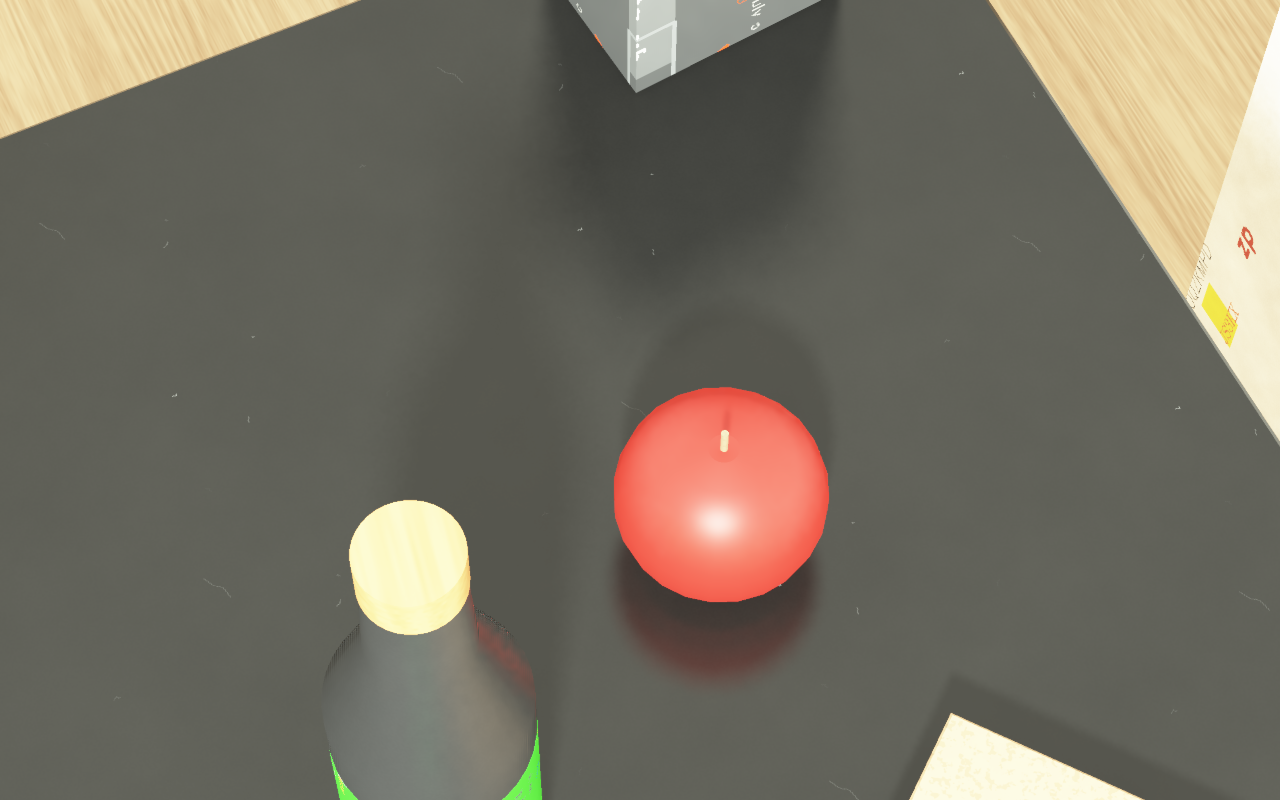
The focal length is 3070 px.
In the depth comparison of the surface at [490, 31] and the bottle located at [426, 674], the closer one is the bottle located at [426, 674].
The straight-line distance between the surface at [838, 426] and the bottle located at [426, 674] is twenty-nine centimetres.
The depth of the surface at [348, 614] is one hundred two centimetres.
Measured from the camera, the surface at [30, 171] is one hundred eleven centimetres away.
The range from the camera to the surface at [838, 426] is one hundred six centimetres.
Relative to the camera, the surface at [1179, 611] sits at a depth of one hundred three centimetres.
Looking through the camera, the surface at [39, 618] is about one hundred two centimetres away.
